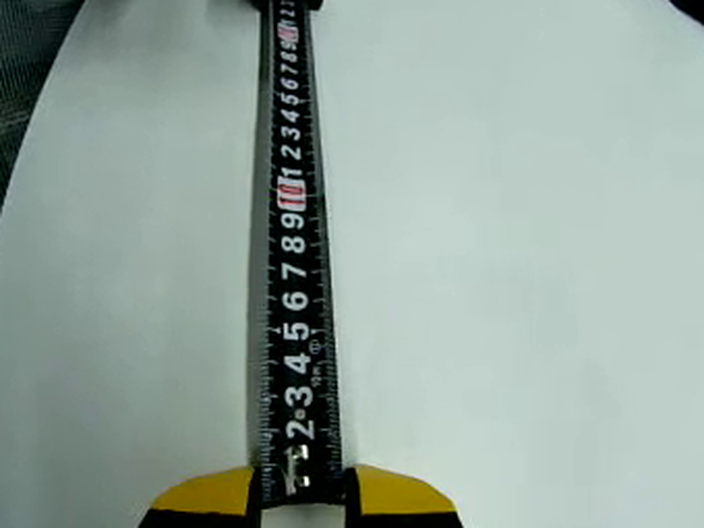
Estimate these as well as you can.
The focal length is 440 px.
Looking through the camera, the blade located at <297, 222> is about 14.9 cm away.
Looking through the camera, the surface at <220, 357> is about 13.4 cm away.
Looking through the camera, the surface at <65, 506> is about 10.7 cm away.
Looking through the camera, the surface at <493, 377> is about 14.2 cm away.
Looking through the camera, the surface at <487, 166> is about 17.5 cm away.
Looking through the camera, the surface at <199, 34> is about 18.9 cm away.
